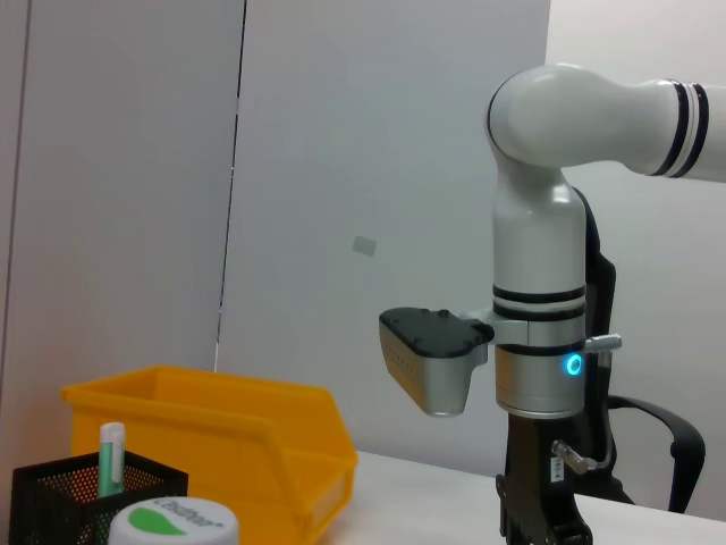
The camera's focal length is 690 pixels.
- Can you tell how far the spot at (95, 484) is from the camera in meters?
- 0.44 m
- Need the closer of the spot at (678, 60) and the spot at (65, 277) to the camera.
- the spot at (65, 277)
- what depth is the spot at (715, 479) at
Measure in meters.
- 2.47 m
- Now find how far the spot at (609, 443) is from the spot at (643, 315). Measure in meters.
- 0.89 m
